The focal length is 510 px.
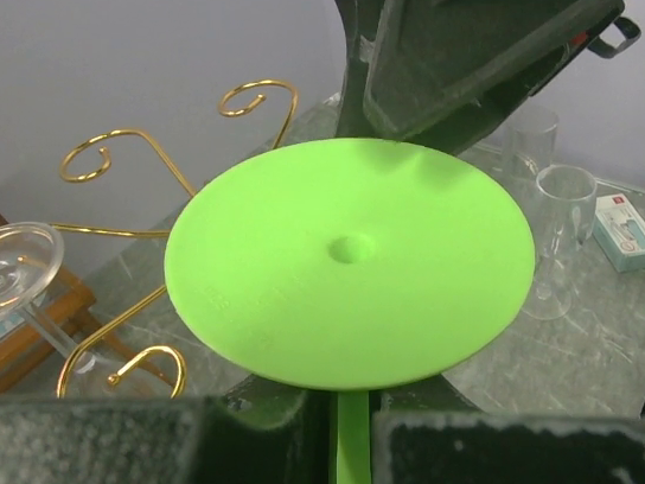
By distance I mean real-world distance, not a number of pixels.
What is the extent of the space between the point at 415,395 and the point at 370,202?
4.8 cm

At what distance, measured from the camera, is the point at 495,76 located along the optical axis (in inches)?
4.49

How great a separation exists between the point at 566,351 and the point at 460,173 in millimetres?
506

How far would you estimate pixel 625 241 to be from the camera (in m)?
0.597

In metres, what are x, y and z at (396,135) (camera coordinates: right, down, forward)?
(0.016, -0.023, 0.111)

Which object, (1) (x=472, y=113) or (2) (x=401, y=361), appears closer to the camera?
(2) (x=401, y=361)

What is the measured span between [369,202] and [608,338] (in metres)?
0.543

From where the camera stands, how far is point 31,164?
2.191ft

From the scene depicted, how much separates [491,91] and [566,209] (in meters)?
0.366

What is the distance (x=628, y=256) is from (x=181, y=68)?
0.662 m

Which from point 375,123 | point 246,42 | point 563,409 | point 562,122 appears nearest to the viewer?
point 375,123

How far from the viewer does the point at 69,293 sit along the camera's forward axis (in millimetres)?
508

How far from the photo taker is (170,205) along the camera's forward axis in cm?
84.5

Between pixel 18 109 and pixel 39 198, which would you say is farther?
pixel 39 198

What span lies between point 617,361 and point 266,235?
54.7 centimetres

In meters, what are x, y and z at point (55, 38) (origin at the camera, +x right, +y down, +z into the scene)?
(-0.308, -0.236, 0.637)

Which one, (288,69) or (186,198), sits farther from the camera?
(288,69)

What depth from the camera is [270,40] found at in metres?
0.878

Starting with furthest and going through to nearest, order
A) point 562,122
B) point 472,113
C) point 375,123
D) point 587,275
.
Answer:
point 562,122 > point 587,275 > point 472,113 > point 375,123

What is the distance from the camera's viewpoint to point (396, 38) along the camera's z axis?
0.114 meters

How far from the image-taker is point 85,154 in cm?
71.5

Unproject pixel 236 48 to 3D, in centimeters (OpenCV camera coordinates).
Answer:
(-13.2, -30.5, 83.0)

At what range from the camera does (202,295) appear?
0.318ft
